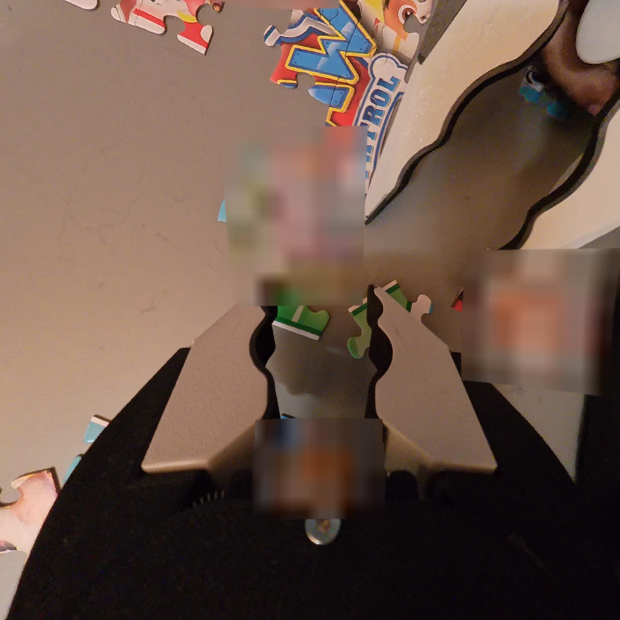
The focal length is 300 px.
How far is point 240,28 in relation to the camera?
0.159m

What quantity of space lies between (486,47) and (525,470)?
0.124 metres

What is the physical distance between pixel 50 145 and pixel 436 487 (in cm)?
20.6

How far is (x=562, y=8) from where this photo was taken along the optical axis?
3.31 inches

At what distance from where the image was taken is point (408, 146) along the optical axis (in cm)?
12.0

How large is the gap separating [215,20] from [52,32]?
0.075 meters

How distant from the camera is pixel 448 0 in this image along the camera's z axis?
3.78 inches

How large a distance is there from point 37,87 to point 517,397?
285mm

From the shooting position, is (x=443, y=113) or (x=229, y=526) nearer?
(x=229, y=526)

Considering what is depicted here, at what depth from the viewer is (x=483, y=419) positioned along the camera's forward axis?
69 mm

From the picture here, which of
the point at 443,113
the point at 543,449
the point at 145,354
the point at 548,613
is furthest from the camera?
the point at 145,354

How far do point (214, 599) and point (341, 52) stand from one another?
21.2 centimetres

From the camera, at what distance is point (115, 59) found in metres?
0.155

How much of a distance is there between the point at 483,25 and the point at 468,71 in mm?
11

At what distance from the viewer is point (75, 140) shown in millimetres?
152

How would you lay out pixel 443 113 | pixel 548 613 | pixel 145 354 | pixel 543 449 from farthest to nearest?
pixel 145 354
pixel 443 113
pixel 543 449
pixel 548 613

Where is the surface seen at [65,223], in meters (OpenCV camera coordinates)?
(-0.113, -0.039, 0.151)

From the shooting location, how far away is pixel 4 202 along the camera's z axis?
150mm

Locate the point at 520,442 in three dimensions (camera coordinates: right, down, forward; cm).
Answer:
(4.7, 3.0, 6.3)

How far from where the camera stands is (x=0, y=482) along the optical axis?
14.7 centimetres

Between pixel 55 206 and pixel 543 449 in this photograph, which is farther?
pixel 55 206

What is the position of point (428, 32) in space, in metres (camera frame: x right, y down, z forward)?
(0.041, -0.093, 0.102)

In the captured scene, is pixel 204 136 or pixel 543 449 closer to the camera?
pixel 543 449
